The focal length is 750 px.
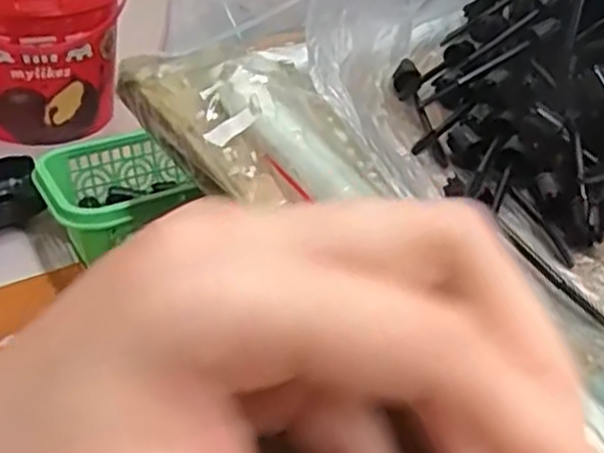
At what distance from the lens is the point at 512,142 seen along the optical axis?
331 millimetres

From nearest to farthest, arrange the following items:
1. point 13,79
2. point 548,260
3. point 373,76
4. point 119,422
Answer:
point 119,422, point 548,260, point 373,76, point 13,79

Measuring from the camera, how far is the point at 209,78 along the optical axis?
0.370 meters

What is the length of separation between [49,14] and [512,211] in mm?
343

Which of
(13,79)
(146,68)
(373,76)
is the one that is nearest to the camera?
(373,76)

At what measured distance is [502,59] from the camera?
38.1 centimetres

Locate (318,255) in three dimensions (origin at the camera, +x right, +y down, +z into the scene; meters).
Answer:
(0.003, 0.004, 0.120)

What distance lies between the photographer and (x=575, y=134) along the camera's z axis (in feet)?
1.059

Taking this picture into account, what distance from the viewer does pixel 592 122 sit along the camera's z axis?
0.331m

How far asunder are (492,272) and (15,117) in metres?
0.500

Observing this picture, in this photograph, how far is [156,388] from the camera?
10.9 centimetres

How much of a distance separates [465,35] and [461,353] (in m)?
0.344

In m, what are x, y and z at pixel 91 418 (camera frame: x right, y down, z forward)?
(-0.030, 0.027, 0.109)

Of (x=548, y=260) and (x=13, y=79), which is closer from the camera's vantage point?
(x=548, y=260)

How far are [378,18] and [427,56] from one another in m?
0.077

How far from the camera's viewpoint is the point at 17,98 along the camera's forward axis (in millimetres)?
542

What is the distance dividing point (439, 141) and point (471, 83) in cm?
4.7

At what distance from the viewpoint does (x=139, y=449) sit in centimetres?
10.9

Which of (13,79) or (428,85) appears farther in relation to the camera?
(13,79)

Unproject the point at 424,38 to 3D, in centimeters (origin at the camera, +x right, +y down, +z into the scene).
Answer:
(7.1, -10.9, 43.0)

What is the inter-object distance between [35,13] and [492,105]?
309 millimetres

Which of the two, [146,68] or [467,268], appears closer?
[467,268]

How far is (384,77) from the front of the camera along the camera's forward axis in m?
0.367
